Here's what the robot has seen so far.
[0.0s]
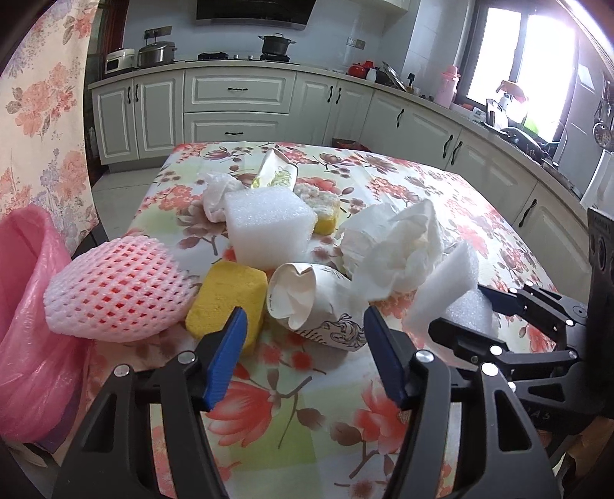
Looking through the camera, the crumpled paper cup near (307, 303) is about 14.8 centimetres away.
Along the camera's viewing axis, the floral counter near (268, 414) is 13.4 centimetres out.
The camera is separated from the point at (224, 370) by 8.2 centimetres.
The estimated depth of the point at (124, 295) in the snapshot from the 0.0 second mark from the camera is 11.2 centimetres.
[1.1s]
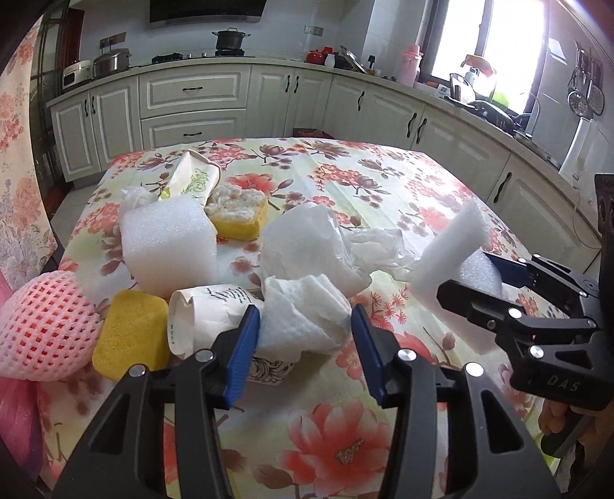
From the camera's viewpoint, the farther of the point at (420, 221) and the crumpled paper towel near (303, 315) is the point at (420, 221).
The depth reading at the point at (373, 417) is 13.4 centimetres.
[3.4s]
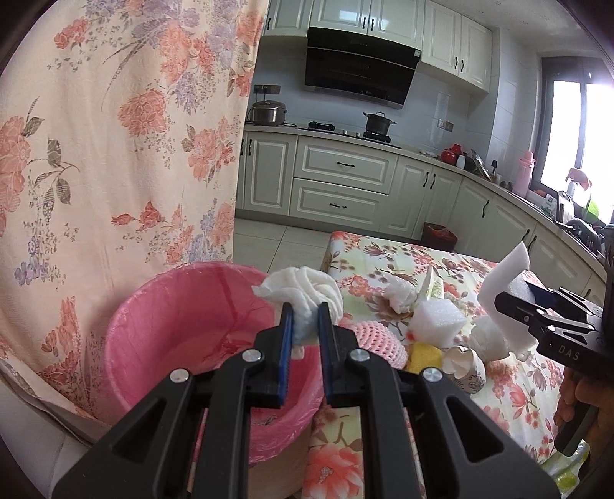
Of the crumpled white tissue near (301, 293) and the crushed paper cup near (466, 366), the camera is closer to the crumpled white tissue.
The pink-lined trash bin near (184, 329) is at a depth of 31.6 centimetres.
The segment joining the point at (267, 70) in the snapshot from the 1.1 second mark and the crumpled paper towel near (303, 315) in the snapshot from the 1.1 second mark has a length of 163.0 centimetres.
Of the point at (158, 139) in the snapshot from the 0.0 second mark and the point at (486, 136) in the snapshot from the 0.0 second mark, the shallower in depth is the point at (486, 136) in the snapshot from the 0.0 second mark.
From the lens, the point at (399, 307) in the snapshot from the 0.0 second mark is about 21.8 centimetres away.
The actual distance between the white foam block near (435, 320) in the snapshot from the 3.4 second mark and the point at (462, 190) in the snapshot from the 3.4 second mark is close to 172.3 centimetres.
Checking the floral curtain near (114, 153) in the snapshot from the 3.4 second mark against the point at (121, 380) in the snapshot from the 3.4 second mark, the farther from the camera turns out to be the floral curtain near (114, 153) in the snapshot from the 3.4 second mark.
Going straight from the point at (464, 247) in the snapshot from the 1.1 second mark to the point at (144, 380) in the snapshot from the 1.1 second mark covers 15.0 centimetres.
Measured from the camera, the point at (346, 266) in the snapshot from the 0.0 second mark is 21.8 centimetres away.
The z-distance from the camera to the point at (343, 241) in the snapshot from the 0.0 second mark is 21.8 centimetres.
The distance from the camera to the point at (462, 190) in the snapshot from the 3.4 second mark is 151.2 centimetres.
